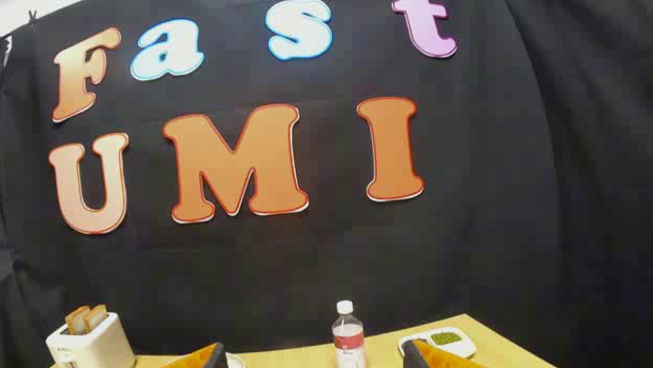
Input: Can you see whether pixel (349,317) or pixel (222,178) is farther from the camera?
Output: pixel (222,178)
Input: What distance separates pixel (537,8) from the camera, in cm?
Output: approximately 78.1 centimetres
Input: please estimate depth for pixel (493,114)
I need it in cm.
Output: approximately 89.5 centimetres
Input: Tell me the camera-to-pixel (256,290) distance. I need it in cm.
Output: approximately 81.7 centimetres
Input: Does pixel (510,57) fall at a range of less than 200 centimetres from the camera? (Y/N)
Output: Y
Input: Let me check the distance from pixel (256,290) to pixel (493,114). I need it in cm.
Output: approximately 85.3 centimetres
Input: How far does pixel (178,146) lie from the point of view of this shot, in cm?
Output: approximately 81.1 centimetres
